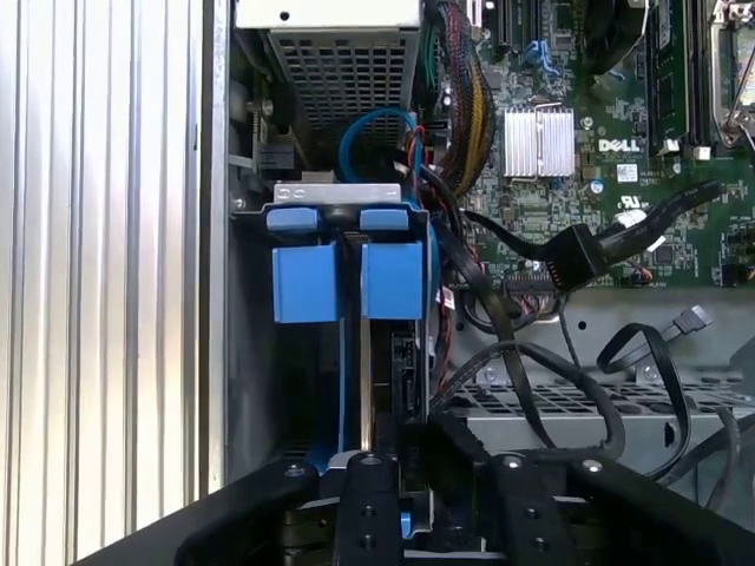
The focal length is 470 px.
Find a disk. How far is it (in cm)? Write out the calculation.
Pixel: (392, 281)
Edge pixels: (392, 244), (392, 318)
Span in the image = 318 - 244 = 74 px
True span ≈ 2.5 cm
Distance = focal length × true span / span in the image = 470 × 2.5 / 74 = 15.9 cm
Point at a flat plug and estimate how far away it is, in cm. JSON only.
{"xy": [573, 255], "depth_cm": 11.3}
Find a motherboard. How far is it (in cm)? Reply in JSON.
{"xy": [566, 195], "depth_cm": 29.5}
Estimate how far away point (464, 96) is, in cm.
21.9
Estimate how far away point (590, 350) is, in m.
0.306
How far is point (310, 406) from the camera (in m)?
0.285
